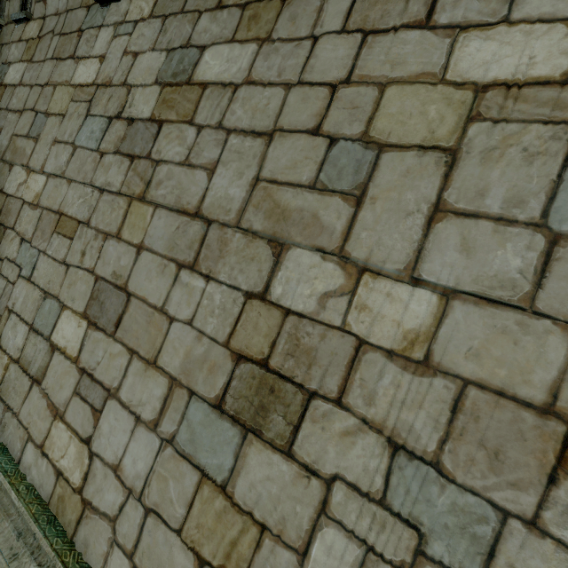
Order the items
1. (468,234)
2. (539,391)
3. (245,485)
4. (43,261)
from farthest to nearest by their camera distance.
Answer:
(43,261) → (245,485) → (468,234) → (539,391)

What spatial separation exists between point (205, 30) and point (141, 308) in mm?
2382

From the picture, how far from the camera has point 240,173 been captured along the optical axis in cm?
196

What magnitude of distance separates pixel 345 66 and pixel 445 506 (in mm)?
2369

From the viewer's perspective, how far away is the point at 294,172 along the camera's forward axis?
178 centimetres

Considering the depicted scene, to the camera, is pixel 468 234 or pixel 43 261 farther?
pixel 43 261

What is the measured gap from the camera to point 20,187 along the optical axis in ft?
10.7

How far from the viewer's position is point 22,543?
1.95 metres

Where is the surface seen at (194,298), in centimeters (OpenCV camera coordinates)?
(-60, 10, 192)

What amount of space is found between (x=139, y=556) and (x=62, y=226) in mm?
2739

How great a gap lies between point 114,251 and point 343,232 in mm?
1910

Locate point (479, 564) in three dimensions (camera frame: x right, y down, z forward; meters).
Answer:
(0.76, 1.08, 1.10)

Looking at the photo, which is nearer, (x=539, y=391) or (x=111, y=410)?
(x=539, y=391)

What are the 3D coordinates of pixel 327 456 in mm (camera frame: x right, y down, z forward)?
(212, 848, 1396)

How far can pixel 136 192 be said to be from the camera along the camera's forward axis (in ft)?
7.82

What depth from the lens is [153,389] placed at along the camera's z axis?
1925 millimetres

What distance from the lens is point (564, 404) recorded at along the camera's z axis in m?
1.09

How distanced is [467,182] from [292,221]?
909 millimetres

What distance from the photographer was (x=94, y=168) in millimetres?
2713

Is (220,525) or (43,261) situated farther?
(43,261)

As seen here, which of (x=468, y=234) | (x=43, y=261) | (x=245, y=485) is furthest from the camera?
(x=43, y=261)

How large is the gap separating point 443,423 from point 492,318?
503mm

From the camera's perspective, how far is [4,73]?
4109 millimetres
